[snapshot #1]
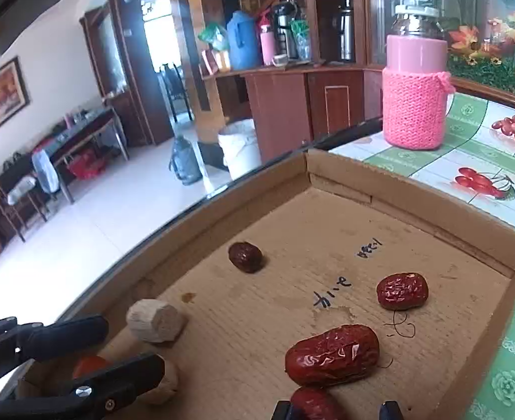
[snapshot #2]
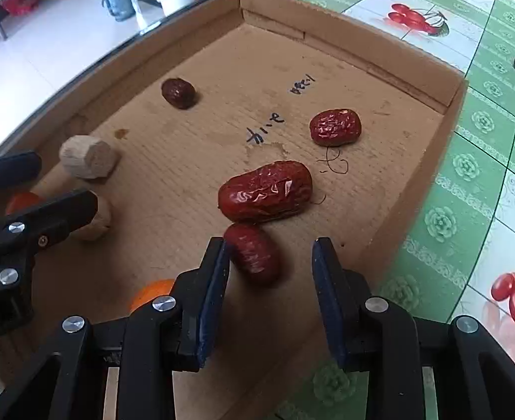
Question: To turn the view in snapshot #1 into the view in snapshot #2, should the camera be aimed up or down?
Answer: down

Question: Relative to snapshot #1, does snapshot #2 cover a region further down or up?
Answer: down

